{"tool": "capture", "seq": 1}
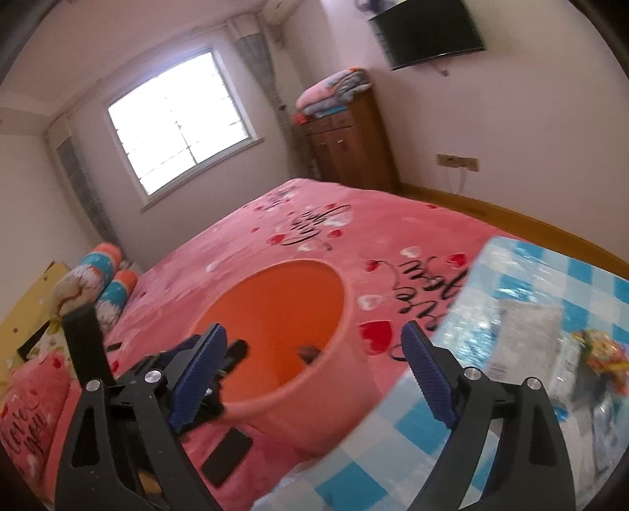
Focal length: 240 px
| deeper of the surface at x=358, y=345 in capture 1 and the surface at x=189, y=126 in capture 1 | the surface at x=189, y=126 in capture 1 |
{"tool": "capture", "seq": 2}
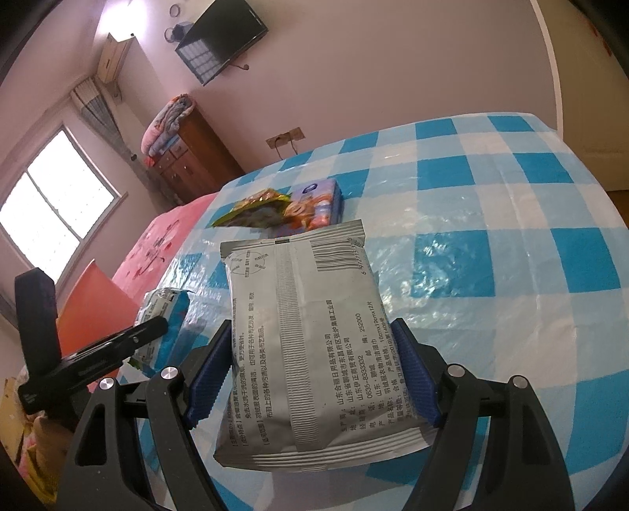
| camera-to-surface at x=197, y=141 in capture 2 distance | 1.66 m |
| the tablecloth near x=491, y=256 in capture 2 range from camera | 0.13 m |
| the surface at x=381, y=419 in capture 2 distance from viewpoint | 0.08 m |
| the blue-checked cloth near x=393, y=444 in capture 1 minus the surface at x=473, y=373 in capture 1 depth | 0.12 m |
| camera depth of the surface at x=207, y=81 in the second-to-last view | 1.98 m |
